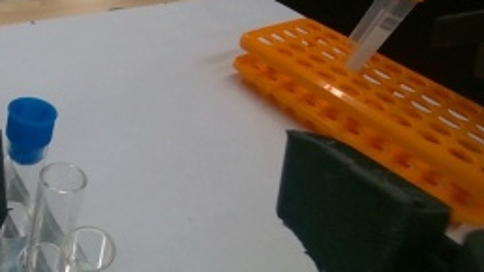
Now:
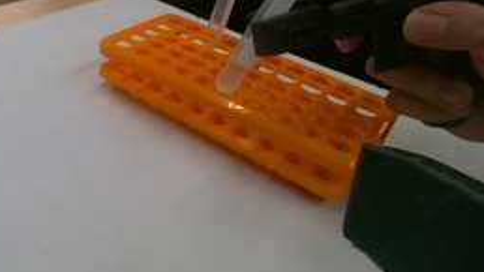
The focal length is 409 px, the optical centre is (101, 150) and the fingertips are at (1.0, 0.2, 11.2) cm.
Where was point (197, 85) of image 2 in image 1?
[341, 91]
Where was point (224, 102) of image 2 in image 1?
[368, 112]
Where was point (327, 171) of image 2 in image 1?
[469, 197]
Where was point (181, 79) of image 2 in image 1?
[323, 83]
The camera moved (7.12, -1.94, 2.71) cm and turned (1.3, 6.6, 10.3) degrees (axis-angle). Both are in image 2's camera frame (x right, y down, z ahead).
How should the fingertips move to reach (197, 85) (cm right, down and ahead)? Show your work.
Match in image 1: (341, 91)
Lens distortion: small
Without the rotation = (341, 91) rotated by (-1.3, -6.6, -10.3) degrees = (268, 68)
Disparity in x = 268 - 197 = 71 px
Pixels from centre = 268 - 101 = 167 px
Depth = (focal length * move right - pixels from centre * move ahead) / disparity = (409 * 7.12 - 167 * 2.71) / 71 = (2912.08 - 452.57) / 71 = 2459.51 / 71 = 34.6 cm
Right of the camera = (x - centre x) * depth / focal length = (197 - 101) * 34.6 / 409 = 8.1 cm
Down from the camera = (y - centre y) * depth / focal length = (85 - 150) * 34.6 / 409 = -5.5 cm
Offset = (right, down, depth) - fingertips = (8.1, -5.5, 34.6) - (1.0, 0.2, 11.2) = (7.1, -5.7, 23.4) cm
Between the fingers? no
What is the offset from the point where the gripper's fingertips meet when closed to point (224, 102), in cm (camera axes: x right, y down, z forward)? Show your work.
Match in image 1: (368, 112)
Lens distortion: small
Without the rotation = (368, 112) rotated by (-1.3, -6.6, -10.3) degrees = (296, 83)
Disparity in x = 296 - 224 = 72 px
Pixels from centre = 296 - 101 = 195 px
Depth = (focal length * move right - pixels from centre * move ahead) / disparity = (409 * 7.12 - 195 * 2.71) / 72 = (2912.08 - 528.45) / 72 = 2383.63 / 72 = 33.1 cm
Right of the camera = (x - centre x) * depth / focal length = (224 - 101) * 33.1 / 409 = 10.0 cm
Down from the camera = (y - centre y) * depth / focal length = (102 - 150) * 33.1 / 409 = -3.9 cm
Offset = (right, down, depth) - fingertips = (10.0, -3.9, 33.1) - (1.0, 0.2, 11.2) = (9.0, -4.1, 21.9) cm
Between the fingers? no
